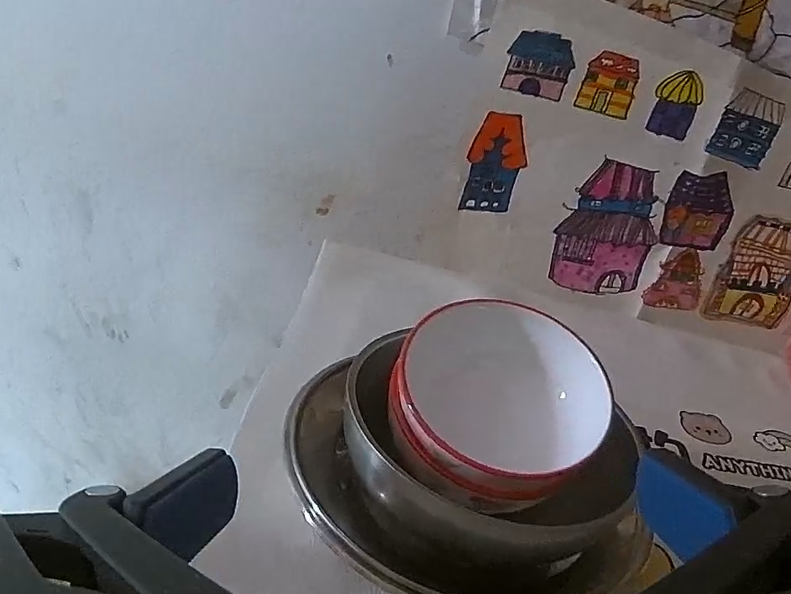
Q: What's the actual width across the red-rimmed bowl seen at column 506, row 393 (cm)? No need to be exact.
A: 9
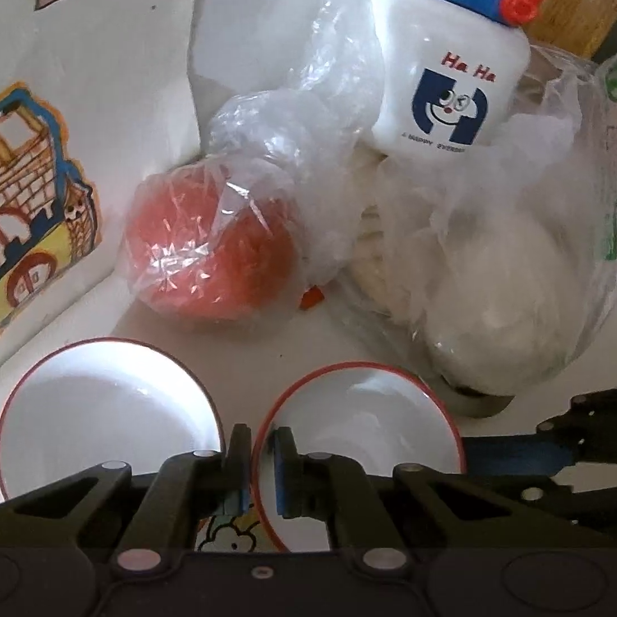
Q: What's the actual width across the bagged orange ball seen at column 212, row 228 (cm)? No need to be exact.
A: 7
